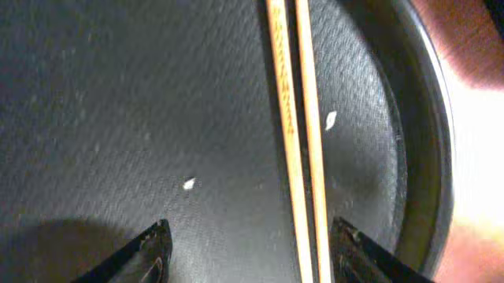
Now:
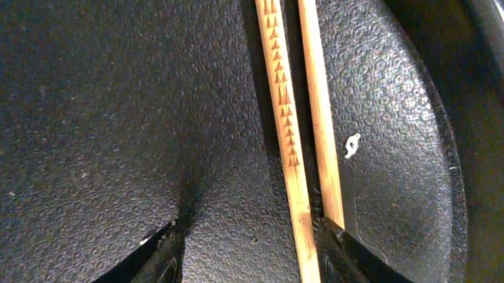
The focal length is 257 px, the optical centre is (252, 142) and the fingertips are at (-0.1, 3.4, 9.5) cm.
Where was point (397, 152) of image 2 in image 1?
[361, 125]
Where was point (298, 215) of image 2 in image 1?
[293, 168]
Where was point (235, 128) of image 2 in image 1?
[251, 105]
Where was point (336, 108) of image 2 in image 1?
[321, 95]
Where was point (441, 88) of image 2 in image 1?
[392, 83]
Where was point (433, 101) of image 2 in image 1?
[386, 91]
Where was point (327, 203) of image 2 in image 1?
[313, 162]
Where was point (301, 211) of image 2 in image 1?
[294, 166]
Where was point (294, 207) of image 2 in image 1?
[290, 163]
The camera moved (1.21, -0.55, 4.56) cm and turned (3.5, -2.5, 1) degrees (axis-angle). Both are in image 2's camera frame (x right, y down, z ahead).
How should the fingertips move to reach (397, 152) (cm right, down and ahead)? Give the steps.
In image 1: (361, 125)
Lens distortion: small
With the camera's turn undone = (361, 125) rotated by (-3.5, 2.5, -1) degrees = (374, 139)
Shift in x = 374 - 397 = -23 px
Pixels from centre = 374 - 252 = 122 px
Depth = (focal length * move right - pixels from centre * move ahead) / shift = (257 * 1.21 - 122 * 4.56) / (-23) = (310.97 - 556.32) / (-23) = -245.35 / (-23) = 10.7 cm
Right of the camera = (x - centre x) * depth / focal length = (397 - 252) * 10.7 / 257 = 6.0 cm
Down from the camera = (y - centre y) * depth / focal length = (152 - 142) * 10.7 / 257 = 0.4 cm
From the fingertips = (right, down, depth) - fingertips = (6.0, 0.4, 10.7) - (-0.1, 3.4, 9.5) = (6.1, -3.0, 1.2) cm
Between the fingers? no
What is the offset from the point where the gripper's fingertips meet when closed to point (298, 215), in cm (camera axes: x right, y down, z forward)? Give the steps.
In image 1: (293, 168)
Lens distortion: small
With the camera's turn undone = (293, 168) rotated by (-3.5, 2.5, -1) degrees = (306, 183)
Shift in y = 183 - 215 = -32 px
Pixels from centre = 183 - 142 = 41 px
Depth = (focal length * move down - pixels from centre * move ahead) / shift = (257 * (-0.55) - 41 * 4.56) / (-32) = (-141.35 - 186.96) / (-32) = -328.31 / (-32) = 10.3 cm
Right of the camera = (x - centre x) * depth / focal length = (298 - 252) * 10.3 / 257 = 1.8 cm
Down from the camera = (y - centre y) * depth / focal length = (215 - 142) * 10.3 / 257 = 2.9 cm
From the fingertips = (right, down, depth) - fingertips = (1.8, 2.9, 10.3) - (-0.1, 3.4, 9.5) = (1.9, -0.5, 0.8) cm
Between the fingers? maybe
